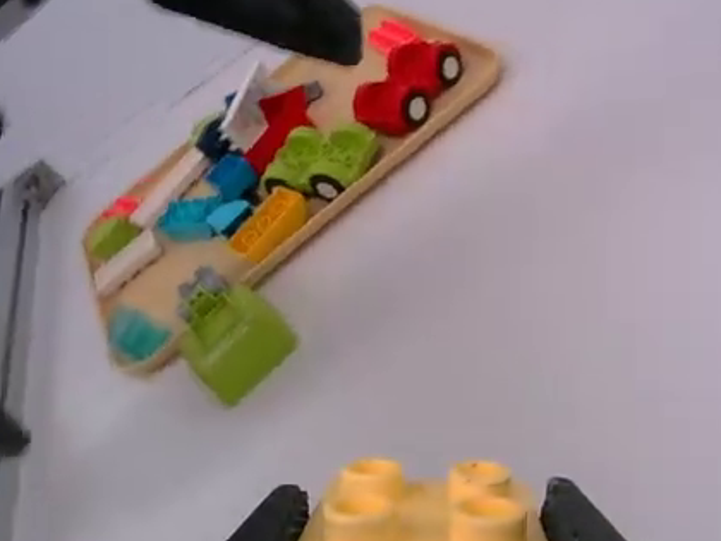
- The surface at [321, 272] is less than 1200 millimeters from camera, true? Yes or no?
- yes
- Is the surface at [644, 289] less than 500 millimeters from the camera? Yes or no?
- yes
- What distance is there between the surface at [88, 148] and the surface at [447, 16], in mm? Reply in plain English.
- It's about 458 millimeters.
